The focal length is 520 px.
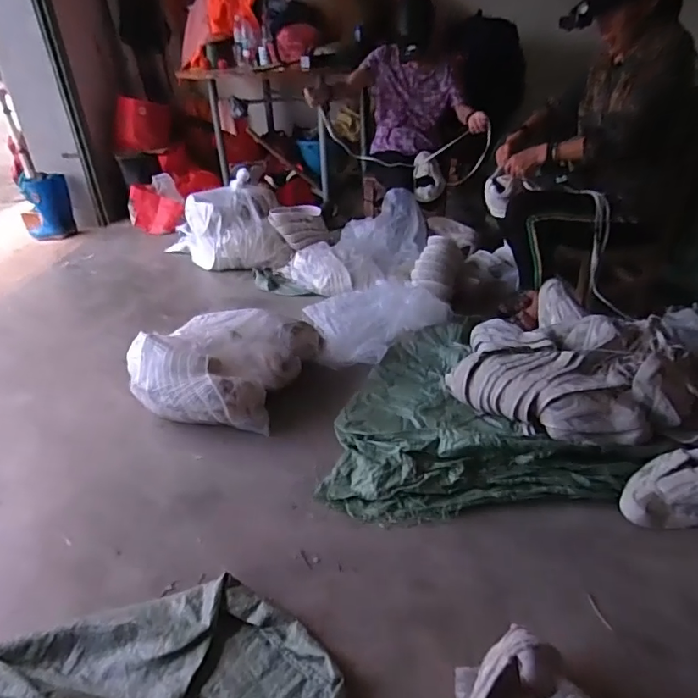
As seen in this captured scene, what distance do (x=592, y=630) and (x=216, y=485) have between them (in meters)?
0.831

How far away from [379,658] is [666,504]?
2.329ft

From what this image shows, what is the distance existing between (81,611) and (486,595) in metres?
0.782

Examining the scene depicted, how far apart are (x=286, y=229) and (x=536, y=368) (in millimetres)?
1460

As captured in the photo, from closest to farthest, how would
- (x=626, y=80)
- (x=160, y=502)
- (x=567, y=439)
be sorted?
(x=160, y=502)
(x=567, y=439)
(x=626, y=80)

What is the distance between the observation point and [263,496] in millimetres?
1201

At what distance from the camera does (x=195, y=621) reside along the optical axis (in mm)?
914

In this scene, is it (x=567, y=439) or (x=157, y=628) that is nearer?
(x=157, y=628)

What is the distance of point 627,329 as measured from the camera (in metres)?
1.578

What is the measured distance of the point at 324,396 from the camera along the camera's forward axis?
167.8cm

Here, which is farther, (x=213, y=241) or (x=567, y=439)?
(x=213, y=241)

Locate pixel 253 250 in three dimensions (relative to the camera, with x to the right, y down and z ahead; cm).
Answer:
(-43.6, -45.1, 240.2)

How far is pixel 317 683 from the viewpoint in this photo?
2.765 feet

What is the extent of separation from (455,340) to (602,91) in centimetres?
88.6

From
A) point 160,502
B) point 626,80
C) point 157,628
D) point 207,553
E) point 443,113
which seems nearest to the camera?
point 157,628

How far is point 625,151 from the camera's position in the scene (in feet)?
5.161

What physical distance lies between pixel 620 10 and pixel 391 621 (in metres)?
1.660

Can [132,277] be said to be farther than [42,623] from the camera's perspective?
Yes

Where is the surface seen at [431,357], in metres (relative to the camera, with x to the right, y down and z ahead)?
(0.261, 0.025, 1.659)

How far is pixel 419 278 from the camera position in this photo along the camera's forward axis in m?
1.955

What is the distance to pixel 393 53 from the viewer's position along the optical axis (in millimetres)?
2363

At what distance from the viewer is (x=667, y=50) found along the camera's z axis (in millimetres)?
1419

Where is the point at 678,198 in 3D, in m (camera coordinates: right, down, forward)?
(0.981, -0.448, 1.568)
